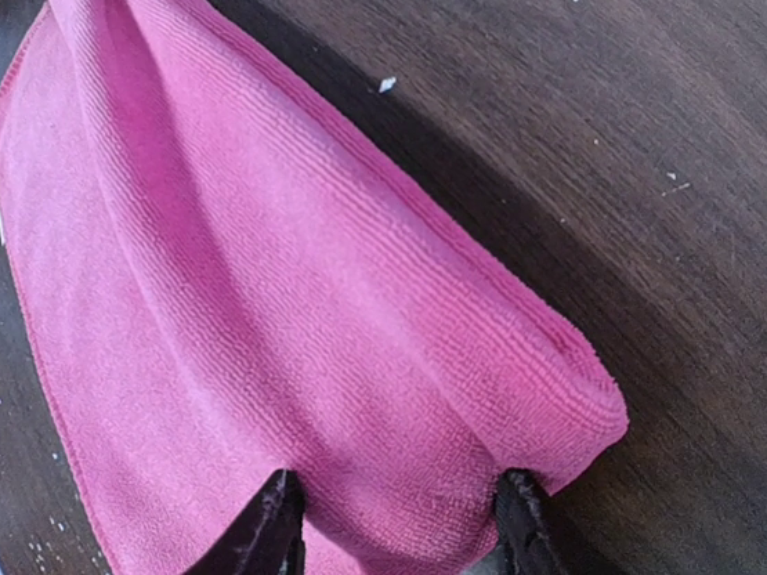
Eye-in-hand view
Right now, the pink towel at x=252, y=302 is 5.4 cm from the gripper tips.
